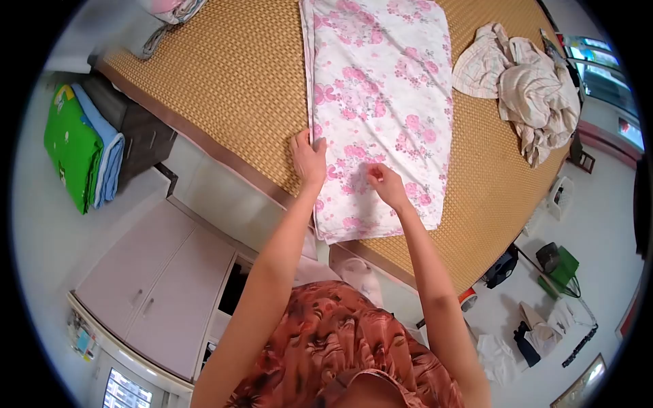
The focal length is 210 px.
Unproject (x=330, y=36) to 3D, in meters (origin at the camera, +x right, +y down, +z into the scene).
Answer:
(-0.004, -0.393, 0.367)

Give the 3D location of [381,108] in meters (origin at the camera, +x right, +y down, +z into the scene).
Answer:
(0.120, -0.241, 0.467)

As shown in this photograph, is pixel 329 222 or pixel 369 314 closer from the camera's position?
pixel 369 314

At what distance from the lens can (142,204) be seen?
2.556 feet

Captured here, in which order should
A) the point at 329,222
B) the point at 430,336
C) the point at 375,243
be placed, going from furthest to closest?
1. the point at 375,243
2. the point at 329,222
3. the point at 430,336

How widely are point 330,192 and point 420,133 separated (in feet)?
0.976

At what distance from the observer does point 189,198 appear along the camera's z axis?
1.066 m

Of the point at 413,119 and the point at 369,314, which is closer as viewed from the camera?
the point at 369,314

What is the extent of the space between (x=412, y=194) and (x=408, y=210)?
20.2cm

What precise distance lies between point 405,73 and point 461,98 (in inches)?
8.60

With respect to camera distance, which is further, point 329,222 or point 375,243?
point 375,243

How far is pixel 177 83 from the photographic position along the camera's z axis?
384mm

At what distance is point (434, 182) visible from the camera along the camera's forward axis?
573 mm

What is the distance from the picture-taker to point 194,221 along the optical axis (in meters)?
1.046

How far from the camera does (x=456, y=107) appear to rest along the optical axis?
49.8cm

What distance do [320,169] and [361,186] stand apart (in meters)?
0.166

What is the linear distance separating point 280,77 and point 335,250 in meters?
0.599

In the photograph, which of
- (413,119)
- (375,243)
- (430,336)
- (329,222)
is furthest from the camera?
(375,243)

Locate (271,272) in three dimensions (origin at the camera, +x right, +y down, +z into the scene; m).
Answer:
(-0.095, 0.103, 0.305)

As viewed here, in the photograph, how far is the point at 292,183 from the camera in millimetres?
560

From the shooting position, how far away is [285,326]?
247 millimetres

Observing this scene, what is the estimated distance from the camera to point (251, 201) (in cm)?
108.3

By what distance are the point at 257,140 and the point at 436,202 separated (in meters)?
0.548
